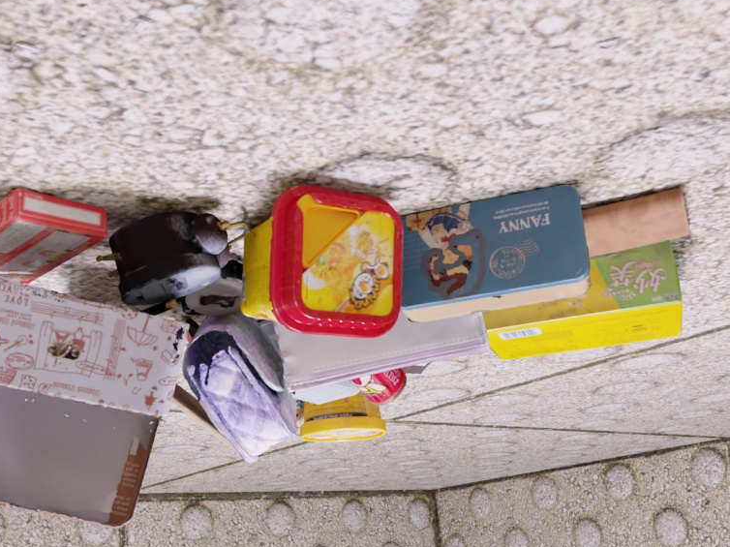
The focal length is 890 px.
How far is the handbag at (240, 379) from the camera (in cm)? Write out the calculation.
Opposite edges: (204, 319), (277, 446)
Physical span ≈ 14.7 cm
Span in the image = √((277 − 204)² + (446 − 319)²) = 146 px
Depth = focal length × physical span ÷ span in the image = 890 × 14.7 ÷ 146 = 89.6 cm
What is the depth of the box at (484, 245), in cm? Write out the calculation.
Opposite edges: (402, 268), (586, 238)
Physical span ≈ 16.0 cm
Span in the image = √((586 − 402)² + (268 − 238)²) = 186 px
Depth = focal length × physical span ÷ span in the image = 890 × 16.0 ÷ 186 = 76.6 cm
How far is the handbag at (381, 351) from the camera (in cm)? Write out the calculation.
Opposite edges: (282, 359), (483, 319)
Physical span ≈ 20.5 cm
Span in the image = √((483 − 282)² + (359 − 319)²) = 205 px
Depth = focal length × physical span ÷ span in the image = 890 × 20.5 ÷ 205 = 89.0 cm
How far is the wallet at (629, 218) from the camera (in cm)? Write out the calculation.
Opposite edges: (584, 233), (686, 211)
Physical span ≈ 9.6 cm
Span in the image = √((686 − 584)² + (233 − 211)²) = 104 px
Depth = focal length × physical span ÷ span in the image = 890 × 9.6 ÷ 104 = 82.2 cm
